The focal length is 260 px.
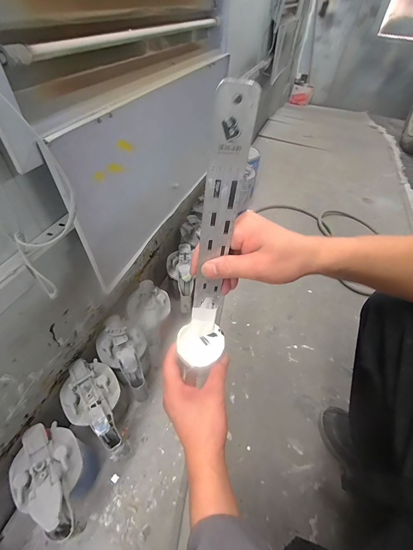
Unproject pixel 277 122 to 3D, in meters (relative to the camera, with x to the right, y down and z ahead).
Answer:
(0.601, -1.302, 2.225)

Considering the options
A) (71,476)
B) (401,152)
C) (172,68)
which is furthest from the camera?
(401,152)

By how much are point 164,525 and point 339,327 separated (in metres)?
0.691

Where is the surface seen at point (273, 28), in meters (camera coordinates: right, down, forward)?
(0.361, -1.331, 1.413)

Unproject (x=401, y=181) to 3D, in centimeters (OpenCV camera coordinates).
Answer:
(117.8, -56.8, 158.2)

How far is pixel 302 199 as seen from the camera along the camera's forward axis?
1.410 m

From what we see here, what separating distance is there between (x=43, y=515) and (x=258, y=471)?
16.50 inches

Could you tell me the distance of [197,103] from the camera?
0.614m

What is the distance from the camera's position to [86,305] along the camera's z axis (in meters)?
0.564

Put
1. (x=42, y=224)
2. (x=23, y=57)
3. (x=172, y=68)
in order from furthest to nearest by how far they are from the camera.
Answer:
(x=172, y=68) > (x=42, y=224) > (x=23, y=57)

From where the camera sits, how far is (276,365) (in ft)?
2.473

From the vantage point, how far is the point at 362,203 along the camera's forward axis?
1.362 metres

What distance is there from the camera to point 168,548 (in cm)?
50.0

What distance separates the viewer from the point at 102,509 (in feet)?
1.736

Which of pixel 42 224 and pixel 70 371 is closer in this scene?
pixel 42 224

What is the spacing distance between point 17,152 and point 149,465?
0.630 m

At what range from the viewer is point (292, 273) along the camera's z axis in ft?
0.871

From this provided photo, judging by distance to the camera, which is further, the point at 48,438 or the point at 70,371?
the point at 70,371

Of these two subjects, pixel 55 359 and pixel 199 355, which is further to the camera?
pixel 55 359

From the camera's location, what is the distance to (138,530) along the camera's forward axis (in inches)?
20.12

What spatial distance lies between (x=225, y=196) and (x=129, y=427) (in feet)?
2.021

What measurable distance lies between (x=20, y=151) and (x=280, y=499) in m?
0.758

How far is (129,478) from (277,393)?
0.403 meters
